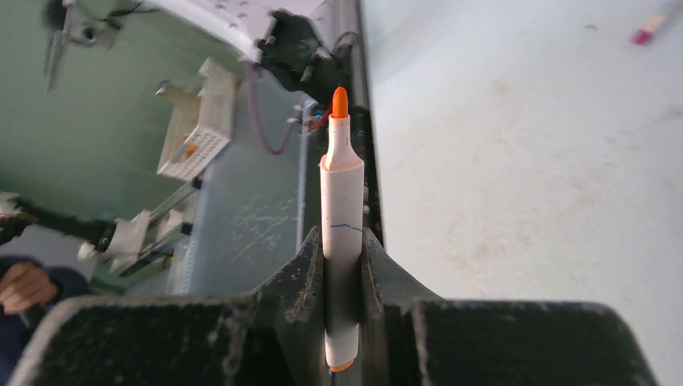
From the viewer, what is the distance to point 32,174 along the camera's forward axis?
148.5 centimetres

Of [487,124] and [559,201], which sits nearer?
[559,201]

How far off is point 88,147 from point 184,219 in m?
0.957

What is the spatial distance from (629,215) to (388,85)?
33.4 centimetres

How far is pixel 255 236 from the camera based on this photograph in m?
0.585

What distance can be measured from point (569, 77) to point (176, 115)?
38.44 inches

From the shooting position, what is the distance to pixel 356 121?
0.502 meters

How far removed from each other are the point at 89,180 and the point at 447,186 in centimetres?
175.9

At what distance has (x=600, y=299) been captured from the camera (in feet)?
0.783

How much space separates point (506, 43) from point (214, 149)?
674 mm

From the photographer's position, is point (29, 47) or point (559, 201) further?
point (29, 47)

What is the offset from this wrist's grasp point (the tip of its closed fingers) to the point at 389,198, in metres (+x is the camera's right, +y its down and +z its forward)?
(0.054, -0.012, 0.264)

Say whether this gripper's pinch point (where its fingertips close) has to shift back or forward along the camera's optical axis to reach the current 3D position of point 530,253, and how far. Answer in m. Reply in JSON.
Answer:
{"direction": "forward", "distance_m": 0.132}

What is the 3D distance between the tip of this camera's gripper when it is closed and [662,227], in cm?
22.8

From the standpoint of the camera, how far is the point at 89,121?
1381mm

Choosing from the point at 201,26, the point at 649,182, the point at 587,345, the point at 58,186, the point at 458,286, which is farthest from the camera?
the point at 58,186

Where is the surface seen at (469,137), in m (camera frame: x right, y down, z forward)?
(0.132, -0.059, 0.365)

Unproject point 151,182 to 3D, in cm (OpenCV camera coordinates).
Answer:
(-92.9, -5.1, 165.5)

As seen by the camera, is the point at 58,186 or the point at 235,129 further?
the point at 58,186

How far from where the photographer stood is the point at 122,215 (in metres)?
1.754

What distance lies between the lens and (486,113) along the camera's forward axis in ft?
1.182

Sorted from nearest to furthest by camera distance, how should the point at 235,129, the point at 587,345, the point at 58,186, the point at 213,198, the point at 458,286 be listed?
the point at 587,345, the point at 458,286, the point at 213,198, the point at 235,129, the point at 58,186

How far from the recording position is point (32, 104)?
4.184 ft

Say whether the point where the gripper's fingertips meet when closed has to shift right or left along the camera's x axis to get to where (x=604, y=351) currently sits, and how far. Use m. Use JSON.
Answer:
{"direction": "right", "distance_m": 0.024}

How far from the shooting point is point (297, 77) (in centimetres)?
49.2

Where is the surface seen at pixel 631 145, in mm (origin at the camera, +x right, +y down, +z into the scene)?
(218, -37, 259)

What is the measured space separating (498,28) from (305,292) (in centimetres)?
41.9
